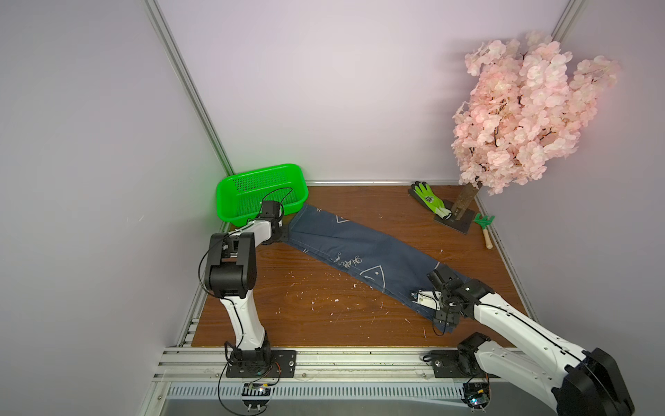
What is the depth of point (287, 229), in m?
0.958
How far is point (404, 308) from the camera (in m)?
0.856
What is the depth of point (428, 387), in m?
0.715
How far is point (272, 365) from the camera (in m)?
0.745
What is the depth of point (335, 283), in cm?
91.4
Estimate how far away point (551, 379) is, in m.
0.478
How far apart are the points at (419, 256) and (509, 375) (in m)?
0.460
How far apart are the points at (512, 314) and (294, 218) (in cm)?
82.1
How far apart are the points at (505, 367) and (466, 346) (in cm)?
11.0
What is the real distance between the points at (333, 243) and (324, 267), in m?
0.098
